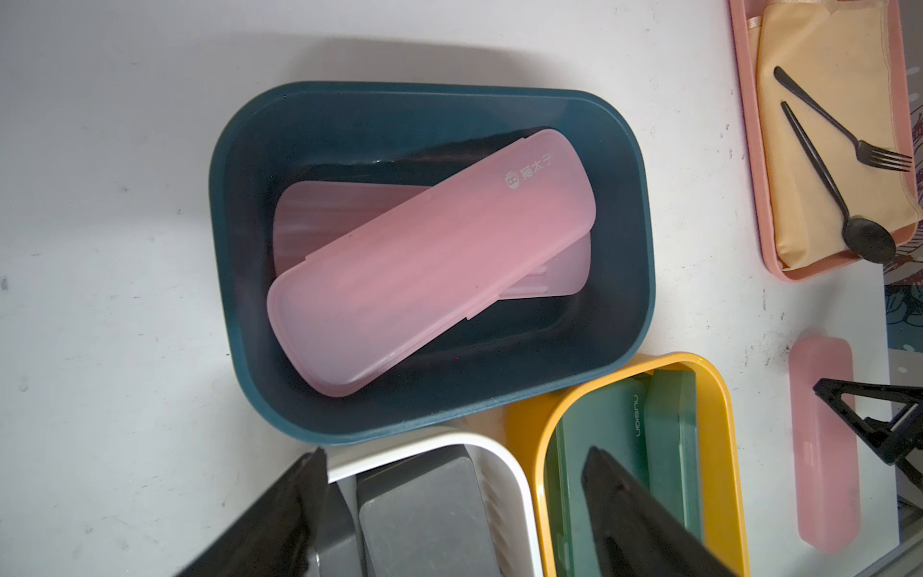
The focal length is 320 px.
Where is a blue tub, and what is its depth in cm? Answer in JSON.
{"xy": [318, 131], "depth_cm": 18.1}
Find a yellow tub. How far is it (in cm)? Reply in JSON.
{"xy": [713, 407], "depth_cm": 24.1}
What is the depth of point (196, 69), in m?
0.196
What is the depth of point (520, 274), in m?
0.217
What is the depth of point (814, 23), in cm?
31.2
